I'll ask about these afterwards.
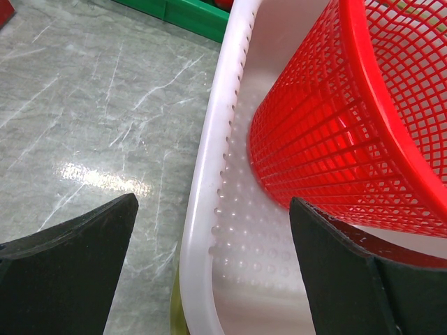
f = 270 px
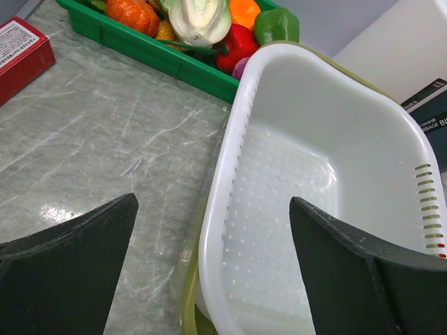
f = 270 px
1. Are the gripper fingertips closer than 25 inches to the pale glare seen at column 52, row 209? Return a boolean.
true
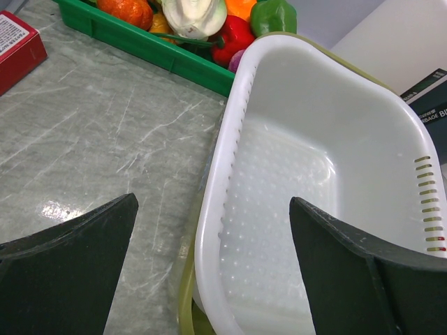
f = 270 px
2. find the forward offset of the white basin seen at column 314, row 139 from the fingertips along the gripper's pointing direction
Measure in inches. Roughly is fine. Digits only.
10
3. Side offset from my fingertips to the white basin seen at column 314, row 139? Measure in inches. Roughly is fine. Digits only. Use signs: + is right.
+6
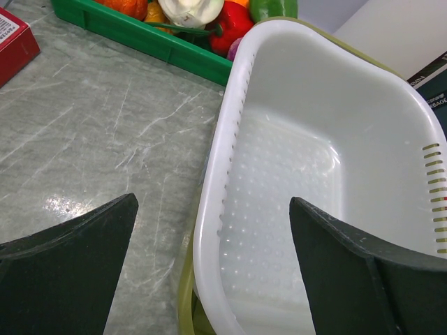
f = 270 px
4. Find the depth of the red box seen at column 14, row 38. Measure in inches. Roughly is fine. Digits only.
13
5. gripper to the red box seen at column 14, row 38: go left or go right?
left
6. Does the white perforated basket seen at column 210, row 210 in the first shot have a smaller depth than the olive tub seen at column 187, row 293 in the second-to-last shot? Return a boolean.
true
